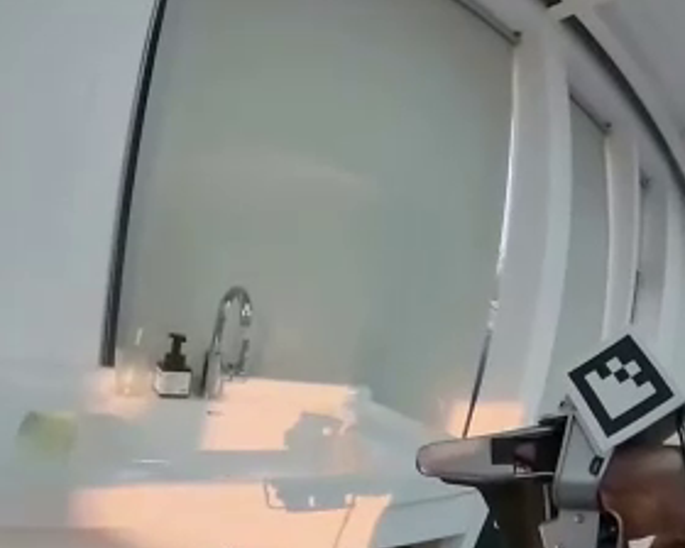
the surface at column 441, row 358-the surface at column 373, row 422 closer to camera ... surface at column 373, row 422
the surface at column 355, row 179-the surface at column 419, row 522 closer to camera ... surface at column 419, row 522
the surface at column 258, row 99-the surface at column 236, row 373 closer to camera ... surface at column 236, row 373
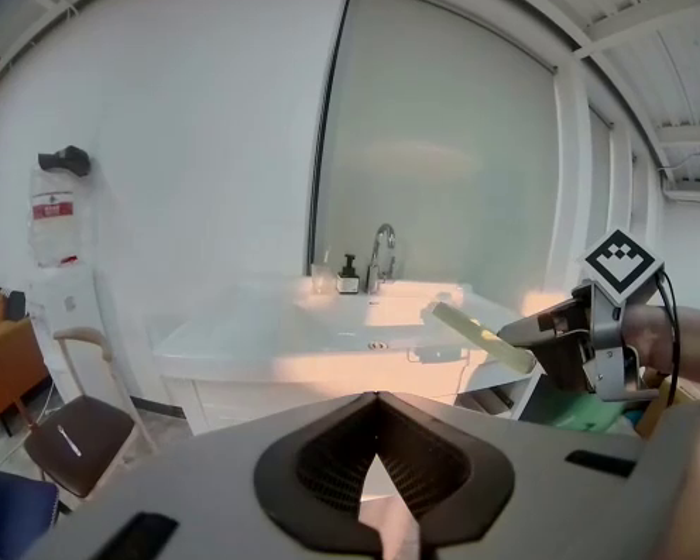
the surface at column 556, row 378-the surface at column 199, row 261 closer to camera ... surface at column 556, row 378
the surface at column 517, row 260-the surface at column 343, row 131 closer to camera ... surface at column 343, row 131
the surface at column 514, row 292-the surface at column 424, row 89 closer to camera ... surface at column 424, row 89
